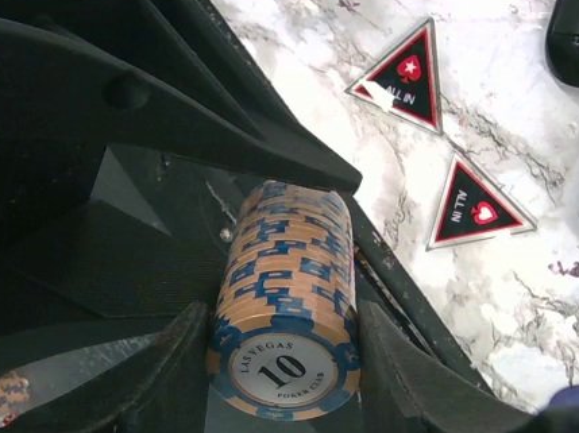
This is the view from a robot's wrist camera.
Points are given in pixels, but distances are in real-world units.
The Euclidean distance from the spot at pixel 180,15 to the spot at pixel 541,2 measures 22.9 cm.
Depth comparison of the spot at pixel 74,375 and the spot at pixel 288,362: the farther is the spot at pixel 74,375.
In this image, the depth of the spot at pixel 541,2 is roughly 29.5 cm.
